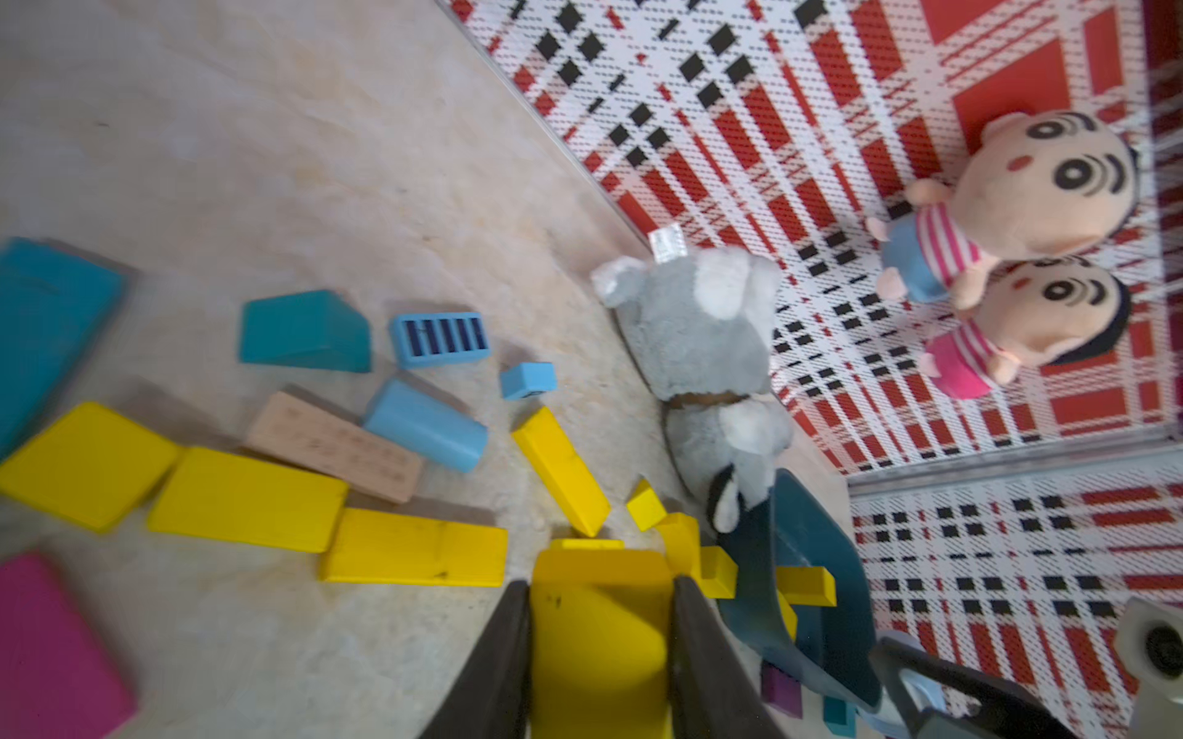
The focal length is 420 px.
<question>In a mirror-image copy of the picture, is the yellow block near (x=231, y=499) farther right than the pink block near (x=778, y=686)? Answer in JSON.</question>
<answer>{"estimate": "yes"}</answer>
<question>If a spotlight sweeping sideways lit the pink block near (x=778, y=686) first and then the short yellow brick near (x=388, y=547), which way was it moving, right or left? Answer in JSON.</question>
<answer>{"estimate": "left"}</answer>
<question>If y counts upward from the bottom of the image, does min(y of the pink block near (x=778, y=686), y of the short yellow brick near (x=388, y=547)) equal the y of the pink block near (x=778, y=686)? Answer in JSON.</question>
<answer>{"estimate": "yes"}</answer>
<question>If arms enter from the left and right edges of the photo and the nearer arm always does the grasp, should the right arm take the yellow block near (x=231, y=499)? Answer in JSON.</question>
<answer>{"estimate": "no"}</answer>
<question>In a depth image where larger numbers mean farther from the camera, which would have the smaller value, the pink block near (x=778, y=686) or the short yellow brick near (x=388, y=547)? Answer in JSON.</question>
<answer>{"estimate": "the short yellow brick"}</answer>
